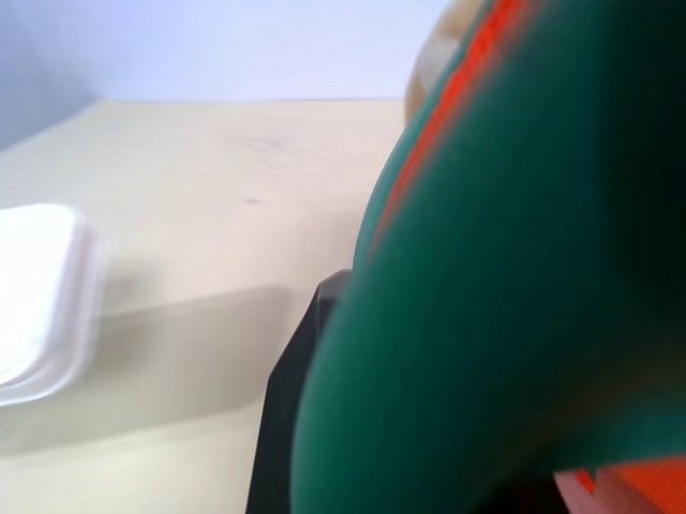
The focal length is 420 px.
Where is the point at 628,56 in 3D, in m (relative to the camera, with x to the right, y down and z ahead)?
(0.048, -0.033, 0.068)

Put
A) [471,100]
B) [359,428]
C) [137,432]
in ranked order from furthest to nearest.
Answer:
[137,432] > [471,100] > [359,428]

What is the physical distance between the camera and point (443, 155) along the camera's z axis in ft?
0.251

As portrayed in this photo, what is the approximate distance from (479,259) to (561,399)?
0.081 ft

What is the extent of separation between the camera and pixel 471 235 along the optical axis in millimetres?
70

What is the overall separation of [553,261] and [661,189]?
2.0 cm

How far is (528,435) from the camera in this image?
61 mm

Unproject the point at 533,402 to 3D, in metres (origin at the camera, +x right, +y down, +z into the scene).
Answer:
(0.030, 0.022, 0.063)

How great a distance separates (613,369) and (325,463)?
47 mm

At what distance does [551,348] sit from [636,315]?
0.55 inches

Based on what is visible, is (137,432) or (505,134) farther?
(137,432)

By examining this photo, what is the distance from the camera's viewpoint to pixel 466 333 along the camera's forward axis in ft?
0.211

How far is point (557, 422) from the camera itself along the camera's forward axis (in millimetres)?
64

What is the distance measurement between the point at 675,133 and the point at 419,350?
0.176 feet

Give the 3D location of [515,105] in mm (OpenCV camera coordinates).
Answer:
(31, -26, 73)

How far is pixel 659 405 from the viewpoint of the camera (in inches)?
2.62

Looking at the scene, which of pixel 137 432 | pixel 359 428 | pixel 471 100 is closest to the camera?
pixel 359 428

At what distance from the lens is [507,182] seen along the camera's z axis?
0.070 m

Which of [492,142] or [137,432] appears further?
[137,432]

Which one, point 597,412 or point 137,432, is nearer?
point 597,412

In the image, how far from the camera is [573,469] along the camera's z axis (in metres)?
0.065

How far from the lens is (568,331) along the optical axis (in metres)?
0.065
